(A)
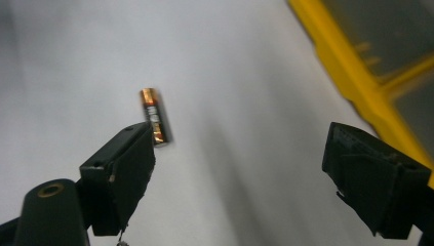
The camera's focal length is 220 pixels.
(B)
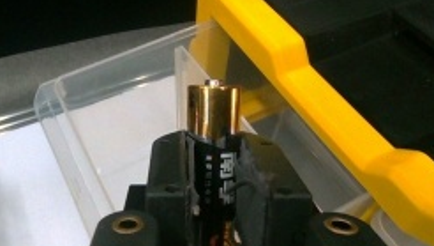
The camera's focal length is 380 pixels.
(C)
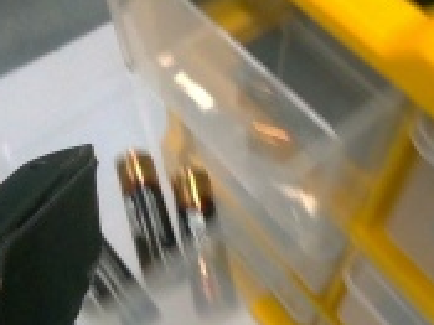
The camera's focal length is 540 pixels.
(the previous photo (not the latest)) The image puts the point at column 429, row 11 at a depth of nineteen centimetres.
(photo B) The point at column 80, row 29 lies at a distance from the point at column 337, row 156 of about one hundred thirty centimetres.
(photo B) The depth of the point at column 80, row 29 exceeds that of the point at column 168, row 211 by one hundred twenty-two centimetres.
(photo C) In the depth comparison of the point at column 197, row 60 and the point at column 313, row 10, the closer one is the point at column 313, row 10.
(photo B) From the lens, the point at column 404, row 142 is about fifteen centimetres away.
